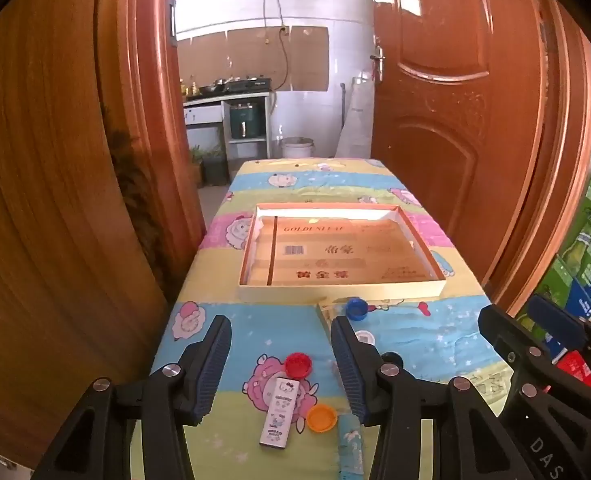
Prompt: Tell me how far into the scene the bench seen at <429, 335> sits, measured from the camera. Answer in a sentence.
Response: The distance from the camera to the bench seen at <429, 335> is 28.3 cm.

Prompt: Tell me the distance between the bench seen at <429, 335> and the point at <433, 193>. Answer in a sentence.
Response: The bench seen at <429, 335> and the point at <433, 193> sit about 74.3 cm from each other.

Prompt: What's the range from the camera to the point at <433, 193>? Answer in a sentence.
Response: The range from the camera to the point at <433, 193> is 85.6 cm.

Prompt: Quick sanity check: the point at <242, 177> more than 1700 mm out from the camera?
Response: Nope

